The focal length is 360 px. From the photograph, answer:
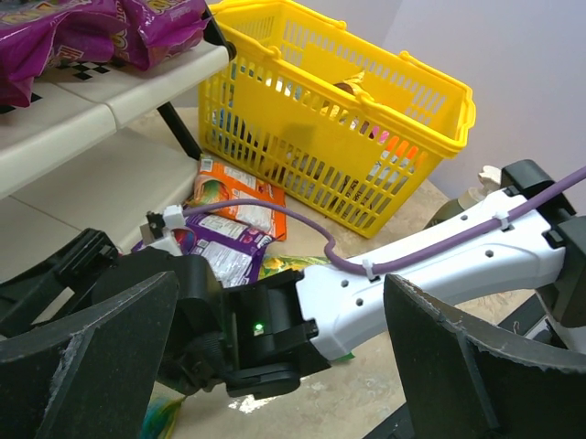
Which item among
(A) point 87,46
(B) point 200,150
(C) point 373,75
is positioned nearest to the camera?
(A) point 87,46

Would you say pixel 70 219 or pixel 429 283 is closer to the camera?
pixel 429 283

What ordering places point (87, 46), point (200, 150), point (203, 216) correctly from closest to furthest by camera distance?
point (87, 46), point (203, 216), point (200, 150)

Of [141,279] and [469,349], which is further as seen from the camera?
[141,279]

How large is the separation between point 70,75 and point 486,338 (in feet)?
1.292

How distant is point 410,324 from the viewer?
113 mm

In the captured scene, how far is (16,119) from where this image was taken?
266 mm

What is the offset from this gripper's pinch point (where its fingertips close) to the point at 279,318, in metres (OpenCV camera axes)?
(-0.006, 0.046, 0.113)

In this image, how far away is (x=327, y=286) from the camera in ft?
0.861

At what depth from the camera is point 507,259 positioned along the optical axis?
0.746 feet

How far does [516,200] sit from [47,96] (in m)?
0.378

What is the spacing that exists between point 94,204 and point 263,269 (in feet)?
0.809

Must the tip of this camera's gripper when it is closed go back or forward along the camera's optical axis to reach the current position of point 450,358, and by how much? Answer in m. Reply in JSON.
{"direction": "back", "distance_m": 0.064}

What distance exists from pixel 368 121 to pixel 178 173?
310 mm

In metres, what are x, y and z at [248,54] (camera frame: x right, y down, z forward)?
(-0.072, -0.242, 0.511)

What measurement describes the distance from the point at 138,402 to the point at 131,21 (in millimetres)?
345

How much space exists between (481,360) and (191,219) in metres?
0.485

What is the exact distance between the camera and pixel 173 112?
583 mm

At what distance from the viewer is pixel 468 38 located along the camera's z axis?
807 millimetres

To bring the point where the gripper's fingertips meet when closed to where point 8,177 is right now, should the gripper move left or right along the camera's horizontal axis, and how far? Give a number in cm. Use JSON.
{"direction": "left", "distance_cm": 18.9}

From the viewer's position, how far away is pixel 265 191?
62.5 centimetres

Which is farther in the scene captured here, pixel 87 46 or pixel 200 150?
pixel 200 150

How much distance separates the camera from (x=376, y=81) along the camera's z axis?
0.745 m

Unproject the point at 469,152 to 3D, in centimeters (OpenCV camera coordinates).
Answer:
(41.0, -16.9, 85.4)

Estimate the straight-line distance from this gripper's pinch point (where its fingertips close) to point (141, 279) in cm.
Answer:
10.8

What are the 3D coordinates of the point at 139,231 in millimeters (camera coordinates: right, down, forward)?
(-214, 13, 477)

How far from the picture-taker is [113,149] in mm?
573
